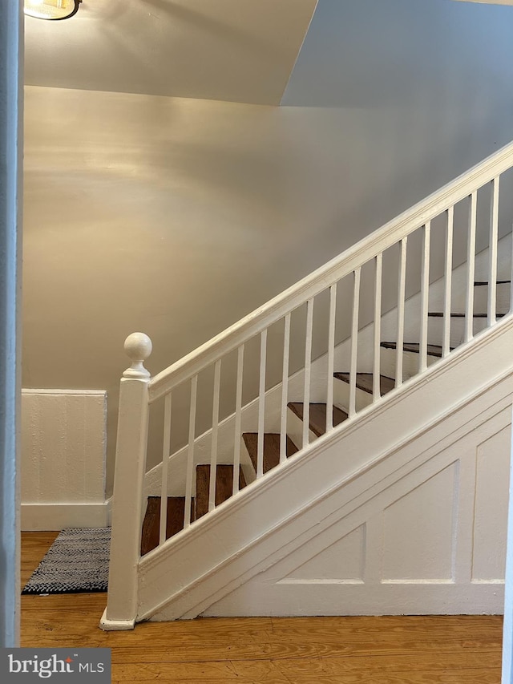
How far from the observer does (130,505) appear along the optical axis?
182cm

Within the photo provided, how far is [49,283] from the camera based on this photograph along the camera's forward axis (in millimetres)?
2787

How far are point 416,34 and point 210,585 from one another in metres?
3.21

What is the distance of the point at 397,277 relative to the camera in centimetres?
297

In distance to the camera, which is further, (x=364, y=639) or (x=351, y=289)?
(x=351, y=289)

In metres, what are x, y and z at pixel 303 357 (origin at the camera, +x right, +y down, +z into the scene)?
(0.28, 0.09, 2.89)

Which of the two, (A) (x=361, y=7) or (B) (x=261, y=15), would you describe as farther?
(A) (x=361, y=7)

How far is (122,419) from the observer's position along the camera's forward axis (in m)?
1.83

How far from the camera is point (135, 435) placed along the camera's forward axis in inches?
72.1

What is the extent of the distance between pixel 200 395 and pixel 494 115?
2.51m

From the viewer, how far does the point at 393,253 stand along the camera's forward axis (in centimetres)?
295

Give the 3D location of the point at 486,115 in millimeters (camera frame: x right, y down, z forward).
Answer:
(1428, -1406, 3021)

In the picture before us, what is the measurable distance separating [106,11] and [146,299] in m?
1.39

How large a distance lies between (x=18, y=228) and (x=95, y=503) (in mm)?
2591

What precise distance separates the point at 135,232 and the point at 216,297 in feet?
1.96

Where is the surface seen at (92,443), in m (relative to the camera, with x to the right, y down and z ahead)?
(-0.95, 0.59, 2.81)

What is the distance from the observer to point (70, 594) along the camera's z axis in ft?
6.83

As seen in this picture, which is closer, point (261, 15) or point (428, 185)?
point (261, 15)

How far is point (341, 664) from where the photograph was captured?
64.5 inches

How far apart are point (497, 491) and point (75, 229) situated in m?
2.51

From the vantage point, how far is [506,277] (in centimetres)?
303
